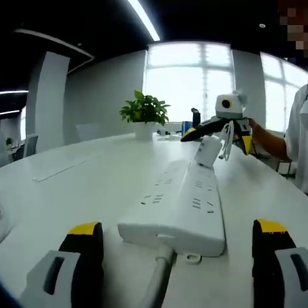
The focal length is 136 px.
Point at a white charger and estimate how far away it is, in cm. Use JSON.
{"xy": [207, 151], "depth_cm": 26.0}
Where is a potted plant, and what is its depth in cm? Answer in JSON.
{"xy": [145, 110], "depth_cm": 87.5}
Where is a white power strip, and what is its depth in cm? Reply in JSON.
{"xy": [178, 199], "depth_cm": 12.4}
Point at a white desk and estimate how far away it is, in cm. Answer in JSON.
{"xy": [78, 186], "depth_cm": 21.1}
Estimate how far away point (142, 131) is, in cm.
92.2
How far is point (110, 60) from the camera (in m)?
2.18
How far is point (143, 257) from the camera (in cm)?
9.4
